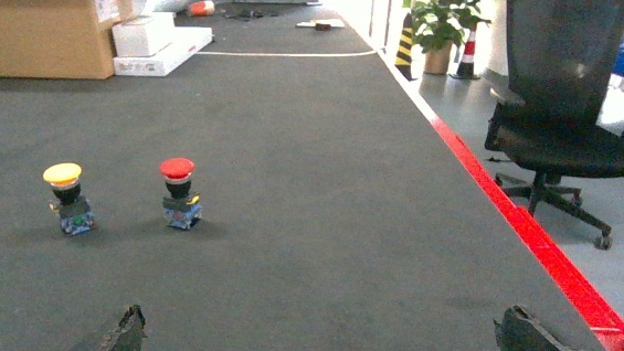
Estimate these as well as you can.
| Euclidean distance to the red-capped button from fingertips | 43 centimetres |
